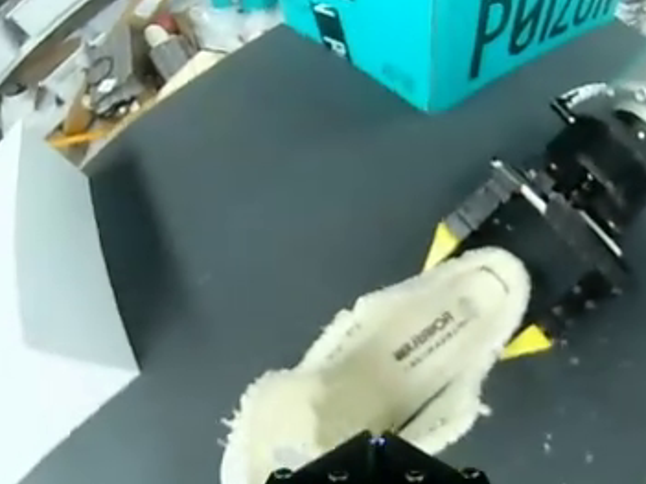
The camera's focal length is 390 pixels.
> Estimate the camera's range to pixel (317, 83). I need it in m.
0.420
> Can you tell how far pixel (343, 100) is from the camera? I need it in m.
0.400
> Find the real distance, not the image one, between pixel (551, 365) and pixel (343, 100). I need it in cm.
32.6
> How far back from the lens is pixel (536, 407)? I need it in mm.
240
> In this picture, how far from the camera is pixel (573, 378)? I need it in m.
0.242
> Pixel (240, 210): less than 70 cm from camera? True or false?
true
